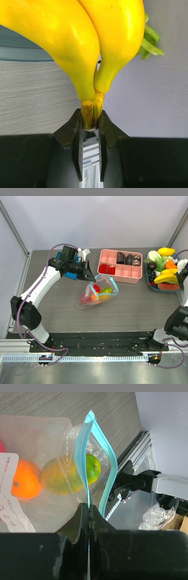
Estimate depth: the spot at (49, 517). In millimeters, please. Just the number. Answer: 383
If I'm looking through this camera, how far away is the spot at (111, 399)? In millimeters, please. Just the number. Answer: 508
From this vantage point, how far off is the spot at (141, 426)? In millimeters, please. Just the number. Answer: 683
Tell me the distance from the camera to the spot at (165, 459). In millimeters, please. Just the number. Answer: 812
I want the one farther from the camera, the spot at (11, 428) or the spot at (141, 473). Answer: spot at (141, 473)
